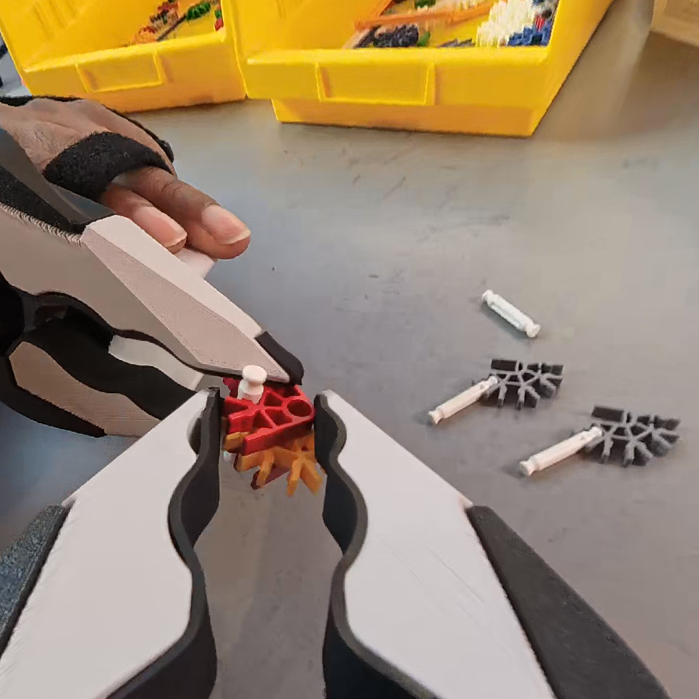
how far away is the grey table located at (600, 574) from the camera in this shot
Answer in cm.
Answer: Depth: 18.7 centimetres.
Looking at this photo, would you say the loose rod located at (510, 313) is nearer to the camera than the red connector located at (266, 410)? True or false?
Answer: False
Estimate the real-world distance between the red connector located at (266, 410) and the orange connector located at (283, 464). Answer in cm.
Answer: Straight line: 1.4 centimetres.
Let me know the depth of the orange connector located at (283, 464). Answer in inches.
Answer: Maybe 5.2 inches.
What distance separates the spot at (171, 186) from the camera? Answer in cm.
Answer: Roughly 16.7 centimetres from the viewpoint.
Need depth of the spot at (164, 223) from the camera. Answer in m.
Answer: 0.159 metres, roughly.
